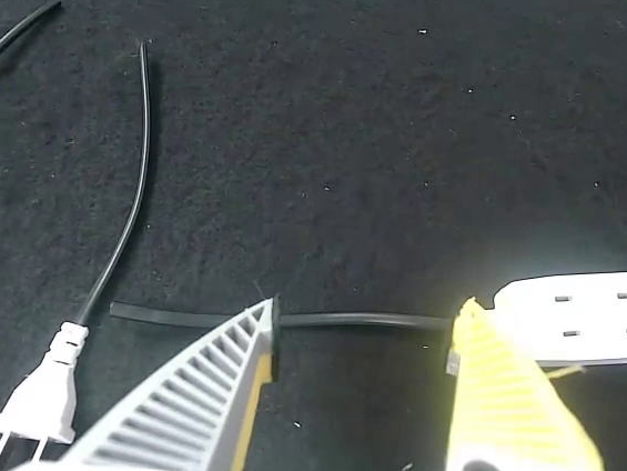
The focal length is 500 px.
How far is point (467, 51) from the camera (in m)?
0.24
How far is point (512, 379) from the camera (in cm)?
9.7
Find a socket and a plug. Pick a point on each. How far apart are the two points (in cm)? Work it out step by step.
Socket: pixel (575, 320), depth ≈ 17.0 cm
Plug: pixel (42, 393), depth ≈ 16.4 cm
Offset across the image ≈ 17.7 cm
Depth offset = 17.0 - 16.4 = 0.6 cm
Distance = √(offset across the image² + depth offset²) = √(17.7² + 0.6²) = 17.7 cm
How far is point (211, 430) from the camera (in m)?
0.08
